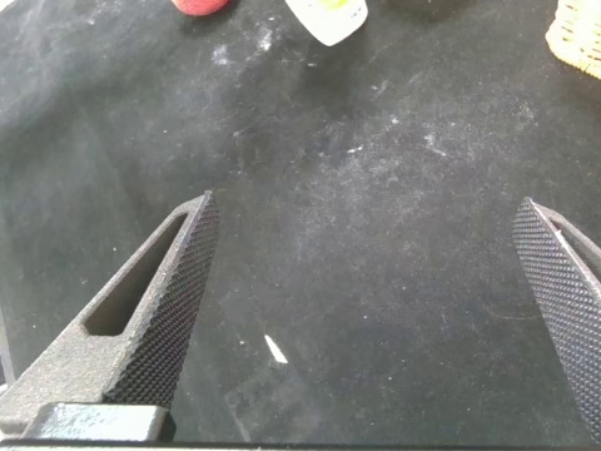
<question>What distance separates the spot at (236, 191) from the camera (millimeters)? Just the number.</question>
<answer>326</answer>
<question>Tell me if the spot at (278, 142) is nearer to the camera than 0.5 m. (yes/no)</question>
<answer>yes</answer>
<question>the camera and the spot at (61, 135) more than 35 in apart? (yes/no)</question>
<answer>no</answer>
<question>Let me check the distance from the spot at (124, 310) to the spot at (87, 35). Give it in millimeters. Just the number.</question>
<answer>526</answer>
